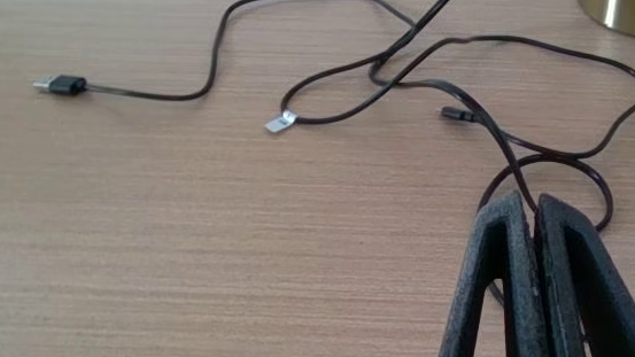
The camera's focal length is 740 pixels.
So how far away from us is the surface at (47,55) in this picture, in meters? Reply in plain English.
The z-distance from the camera to the surface at (47,55) is 0.537 m.
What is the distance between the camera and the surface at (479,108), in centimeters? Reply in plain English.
Seen from the camera, the surface at (479,108) lies at a depth of 43.8 cm.
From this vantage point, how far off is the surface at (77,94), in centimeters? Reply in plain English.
The distance from the camera to the surface at (77,94) is 49.9 cm.
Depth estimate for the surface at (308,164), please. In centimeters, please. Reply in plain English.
The depth of the surface at (308,164) is 42.8 cm.
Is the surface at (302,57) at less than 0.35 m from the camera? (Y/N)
N.
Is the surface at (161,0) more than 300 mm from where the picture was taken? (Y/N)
Y.
